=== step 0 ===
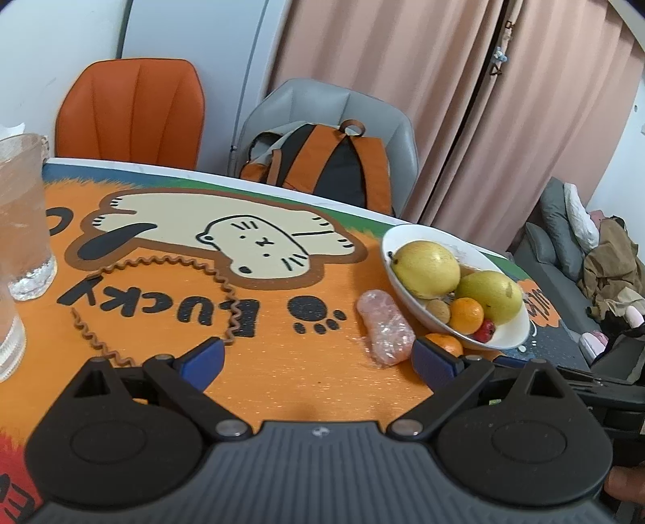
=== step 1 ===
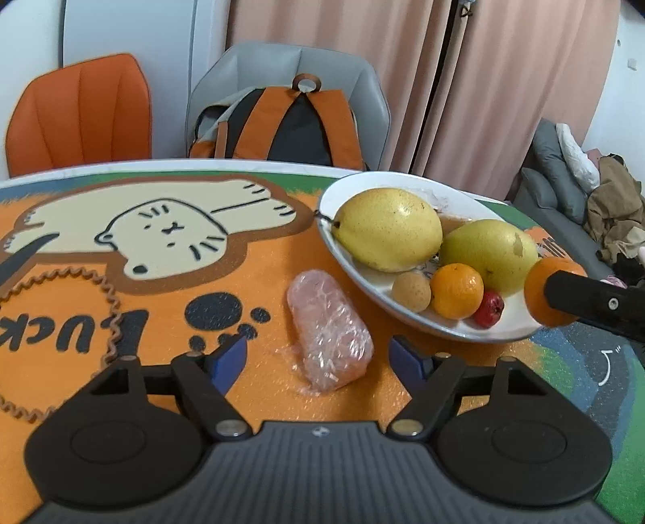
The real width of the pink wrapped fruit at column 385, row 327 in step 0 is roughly 36 mm.
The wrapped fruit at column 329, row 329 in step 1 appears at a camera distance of 159 mm.
